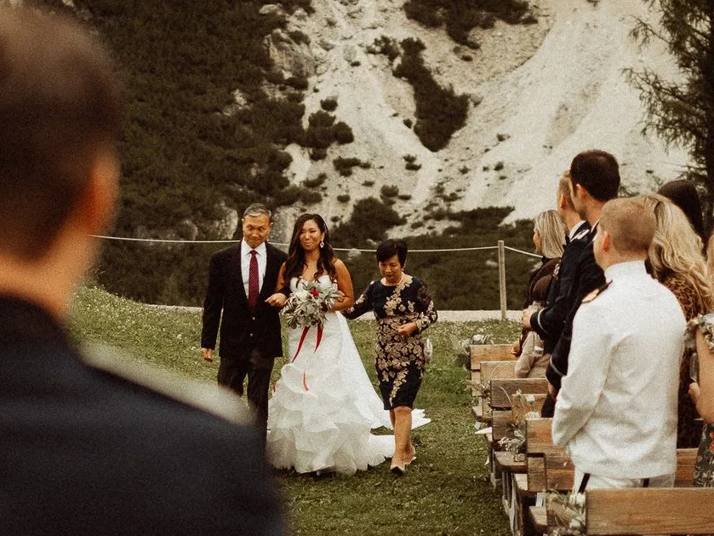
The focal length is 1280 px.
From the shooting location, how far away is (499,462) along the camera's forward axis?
30.8 feet

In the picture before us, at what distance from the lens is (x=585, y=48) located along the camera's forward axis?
197 feet

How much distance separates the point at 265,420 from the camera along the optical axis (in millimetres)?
11431

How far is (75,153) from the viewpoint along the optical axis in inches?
50.7

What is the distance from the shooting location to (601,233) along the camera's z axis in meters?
5.67

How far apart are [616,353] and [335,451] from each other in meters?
6.42

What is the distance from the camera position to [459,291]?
46520mm

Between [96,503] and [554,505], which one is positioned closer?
[96,503]

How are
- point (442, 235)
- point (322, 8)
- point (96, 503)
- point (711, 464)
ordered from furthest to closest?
point (322, 8) > point (442, 235) > point (711, 464) > point (96, 503)

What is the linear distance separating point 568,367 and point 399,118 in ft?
174

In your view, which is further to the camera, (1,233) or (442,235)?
(442,235)

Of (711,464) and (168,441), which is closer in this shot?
(168,441)

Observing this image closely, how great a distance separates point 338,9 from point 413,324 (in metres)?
51.9

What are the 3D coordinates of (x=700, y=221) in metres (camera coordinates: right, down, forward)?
(1.89, -0.26, 7.26)

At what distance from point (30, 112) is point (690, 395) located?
212 inches

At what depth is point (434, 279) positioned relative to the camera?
47.6 meters

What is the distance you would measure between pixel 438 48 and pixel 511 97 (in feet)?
14.7

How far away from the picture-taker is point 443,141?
5803cm

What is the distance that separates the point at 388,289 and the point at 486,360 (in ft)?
3.74

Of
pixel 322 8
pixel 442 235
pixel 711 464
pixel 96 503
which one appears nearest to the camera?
pixel 96 503

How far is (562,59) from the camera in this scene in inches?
2363

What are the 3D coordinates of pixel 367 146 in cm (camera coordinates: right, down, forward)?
(45, -534, 5664)

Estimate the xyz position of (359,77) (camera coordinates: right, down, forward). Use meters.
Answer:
(0.13, -8.83, 59.21)
